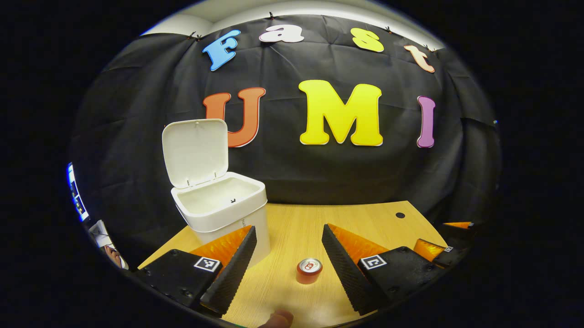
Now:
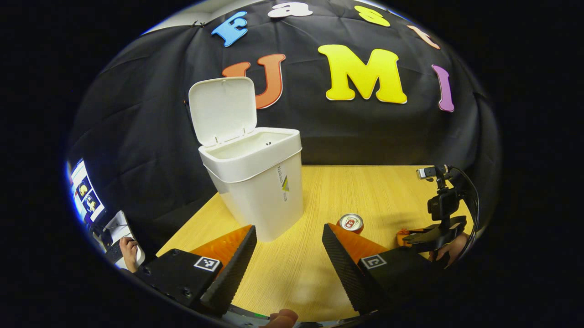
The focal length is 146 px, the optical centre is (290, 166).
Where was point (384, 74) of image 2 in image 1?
[363, 113]
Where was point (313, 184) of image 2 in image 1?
[282, 224]
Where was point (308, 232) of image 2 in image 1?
[274, 267]
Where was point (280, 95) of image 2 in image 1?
[255, 135]
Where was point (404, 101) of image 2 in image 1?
[379, 143]
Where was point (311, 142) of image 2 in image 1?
[283, 184]
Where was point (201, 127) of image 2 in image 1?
[174, 169]
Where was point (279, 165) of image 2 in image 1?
[243, 219]
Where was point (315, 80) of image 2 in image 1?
[291, 120]
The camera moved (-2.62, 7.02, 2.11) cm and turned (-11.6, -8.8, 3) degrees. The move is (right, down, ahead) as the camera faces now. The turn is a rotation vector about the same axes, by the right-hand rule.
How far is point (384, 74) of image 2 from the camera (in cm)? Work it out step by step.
Match in image 1: (363, 113)
Lens distortion: too large to triangulate
Depth by eye ≈ 36.1 cm
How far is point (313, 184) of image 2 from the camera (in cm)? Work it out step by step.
Match in image 1: (282, 224)
Lens distortion: too large to triangulate
Depth by eye ≈ 57.5 cm
